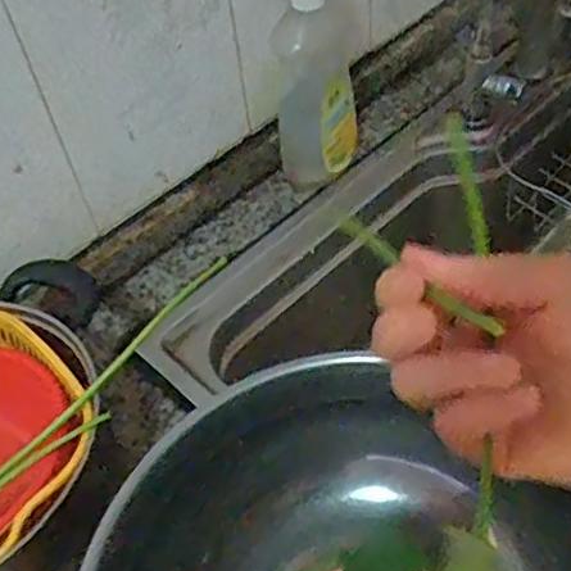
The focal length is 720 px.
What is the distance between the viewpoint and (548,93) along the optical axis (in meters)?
0.912

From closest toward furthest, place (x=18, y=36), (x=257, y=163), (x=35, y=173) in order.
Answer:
1. (x=18, y=36)
2. (x=35, y=173)
3. (x=257, y=163)

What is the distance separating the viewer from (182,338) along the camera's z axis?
67.7cm

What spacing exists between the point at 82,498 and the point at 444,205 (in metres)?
0.517

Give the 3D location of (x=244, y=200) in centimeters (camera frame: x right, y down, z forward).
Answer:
(-4.5, -9.4, 79.3)

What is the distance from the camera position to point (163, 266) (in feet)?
2.421

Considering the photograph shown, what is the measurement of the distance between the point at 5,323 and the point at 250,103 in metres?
0.351

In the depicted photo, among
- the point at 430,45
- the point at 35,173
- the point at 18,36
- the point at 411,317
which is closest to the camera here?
the point at 411,317

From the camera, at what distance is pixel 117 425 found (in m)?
0.628

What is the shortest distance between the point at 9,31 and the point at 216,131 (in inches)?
10.00

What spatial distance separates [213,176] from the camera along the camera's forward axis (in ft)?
2.556

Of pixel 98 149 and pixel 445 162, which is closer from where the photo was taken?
pixel 98 149

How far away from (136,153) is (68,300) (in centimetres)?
16.9

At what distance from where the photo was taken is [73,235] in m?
0.683

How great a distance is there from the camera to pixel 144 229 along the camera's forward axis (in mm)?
732

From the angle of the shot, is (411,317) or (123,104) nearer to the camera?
(411,317)

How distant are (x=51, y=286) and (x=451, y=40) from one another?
0.653m

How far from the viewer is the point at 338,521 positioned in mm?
533

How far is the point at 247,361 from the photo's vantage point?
736mm

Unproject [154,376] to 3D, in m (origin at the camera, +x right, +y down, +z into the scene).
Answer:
(-0.118, 0.082, 0.651)

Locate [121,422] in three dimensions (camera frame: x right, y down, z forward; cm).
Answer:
(-14.2, 11.9, 62.9)

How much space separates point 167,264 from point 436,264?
1.698 ft

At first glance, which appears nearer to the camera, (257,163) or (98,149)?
(98,149)
